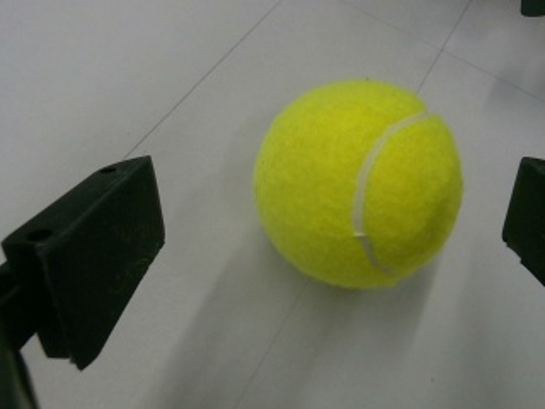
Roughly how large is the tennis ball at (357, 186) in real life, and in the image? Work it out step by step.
Physical size ~ 6.0 cm
Edge pixels: (357, 80), (357, 287)
Size in the image = 287 - 80 = 207 px
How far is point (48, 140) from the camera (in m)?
0.153
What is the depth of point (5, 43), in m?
0.172
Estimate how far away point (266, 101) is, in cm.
17.6
